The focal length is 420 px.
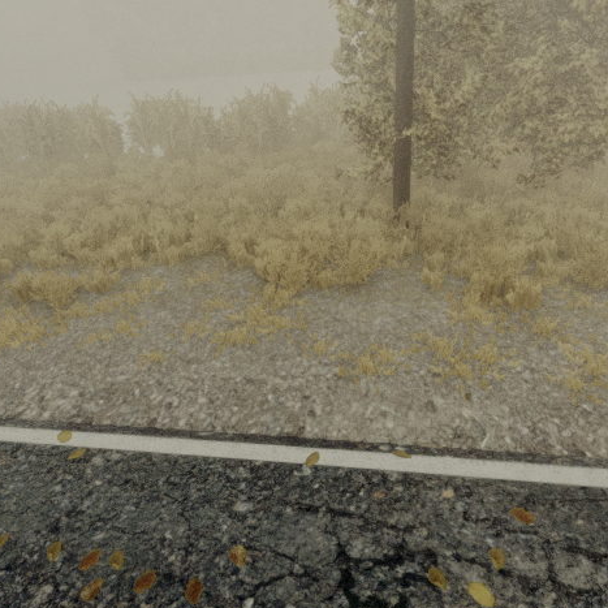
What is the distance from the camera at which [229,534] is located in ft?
10.5

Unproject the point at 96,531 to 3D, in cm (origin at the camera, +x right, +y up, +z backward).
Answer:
(-155, -168, -329)

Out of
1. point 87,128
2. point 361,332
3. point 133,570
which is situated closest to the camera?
point 133,570

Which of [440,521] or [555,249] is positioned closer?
[440,521]

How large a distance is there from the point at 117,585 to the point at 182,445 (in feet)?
3.62

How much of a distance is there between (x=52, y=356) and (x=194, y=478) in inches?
115

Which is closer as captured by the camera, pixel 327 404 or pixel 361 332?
pixel 327 404

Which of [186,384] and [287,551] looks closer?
[287,551]

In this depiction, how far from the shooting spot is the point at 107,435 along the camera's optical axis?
13.3 ft

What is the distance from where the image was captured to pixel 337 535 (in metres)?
3.15

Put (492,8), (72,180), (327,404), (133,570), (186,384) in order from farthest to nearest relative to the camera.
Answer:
1. (72,180)
2. (492,8)
3. (186,384)
4. (327,404)
5. (133,570)

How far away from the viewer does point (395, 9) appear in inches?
230

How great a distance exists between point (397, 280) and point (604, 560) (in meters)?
3.77

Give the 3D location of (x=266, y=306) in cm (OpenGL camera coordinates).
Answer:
(-53, -1, -577)

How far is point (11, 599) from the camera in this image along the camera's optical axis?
9.71 feet

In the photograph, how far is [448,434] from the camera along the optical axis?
392 cm

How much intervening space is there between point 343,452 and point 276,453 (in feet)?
1.88

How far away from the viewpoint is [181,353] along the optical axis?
5145mm

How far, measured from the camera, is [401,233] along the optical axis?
288 inches

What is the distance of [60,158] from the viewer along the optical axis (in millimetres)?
12556

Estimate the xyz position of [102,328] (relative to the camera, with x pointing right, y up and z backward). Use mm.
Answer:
(-2744, -312, -5675)

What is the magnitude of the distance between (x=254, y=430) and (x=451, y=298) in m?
3.06
